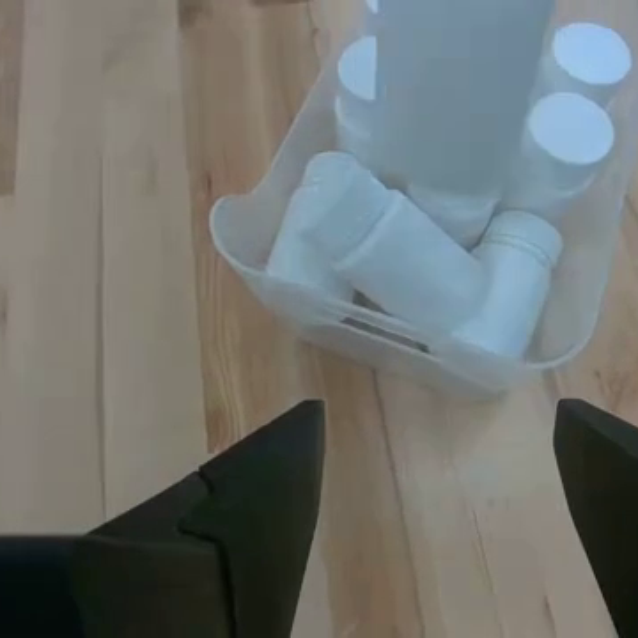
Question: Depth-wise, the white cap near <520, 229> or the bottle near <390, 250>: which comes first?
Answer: The bottle.

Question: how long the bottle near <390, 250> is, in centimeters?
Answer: That's around 7.6 cm.

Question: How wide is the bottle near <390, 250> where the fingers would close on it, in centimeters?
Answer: Maybe 3.8 cm.

